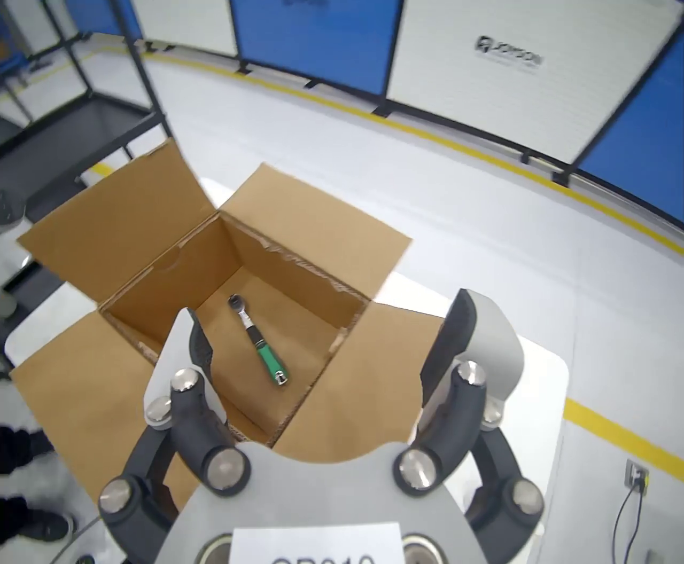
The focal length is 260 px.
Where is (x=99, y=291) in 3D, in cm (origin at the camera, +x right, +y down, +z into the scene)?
(-32.1, 1.4, 33.7)

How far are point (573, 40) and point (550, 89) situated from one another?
11.05 inches

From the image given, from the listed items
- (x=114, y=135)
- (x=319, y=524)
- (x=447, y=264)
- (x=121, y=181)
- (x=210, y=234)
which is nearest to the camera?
(x=319, y=524)

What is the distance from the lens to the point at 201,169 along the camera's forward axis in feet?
5.445

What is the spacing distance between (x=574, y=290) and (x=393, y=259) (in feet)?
5.076

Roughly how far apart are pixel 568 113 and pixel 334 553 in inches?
95.64

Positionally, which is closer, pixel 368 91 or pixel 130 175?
pixel 130 175

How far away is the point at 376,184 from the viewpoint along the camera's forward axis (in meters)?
1.683

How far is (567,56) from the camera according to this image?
1.348m

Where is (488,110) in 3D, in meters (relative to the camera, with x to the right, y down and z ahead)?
(1.101, -1.235, 1.788)

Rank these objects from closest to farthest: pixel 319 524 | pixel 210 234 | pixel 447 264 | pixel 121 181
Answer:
pixel 319 524 → pixel 121 181 → pixel 210 234 → pixel 447 264

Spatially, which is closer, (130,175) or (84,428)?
(84,428)

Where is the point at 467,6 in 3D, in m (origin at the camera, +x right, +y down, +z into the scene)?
(0.800, -1.689, 1.418)

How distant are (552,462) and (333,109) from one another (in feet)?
8.139

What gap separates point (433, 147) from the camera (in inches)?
75.67

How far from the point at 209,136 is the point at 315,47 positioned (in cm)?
115.5

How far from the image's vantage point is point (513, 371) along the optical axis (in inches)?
3.11

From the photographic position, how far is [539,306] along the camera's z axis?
1293 millimetres

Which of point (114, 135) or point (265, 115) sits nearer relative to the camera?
point (114, 135)

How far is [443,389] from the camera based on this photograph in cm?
7.9

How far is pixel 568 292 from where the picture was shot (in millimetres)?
1343

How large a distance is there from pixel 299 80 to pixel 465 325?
9.898ft

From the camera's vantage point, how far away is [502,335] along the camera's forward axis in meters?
0.083
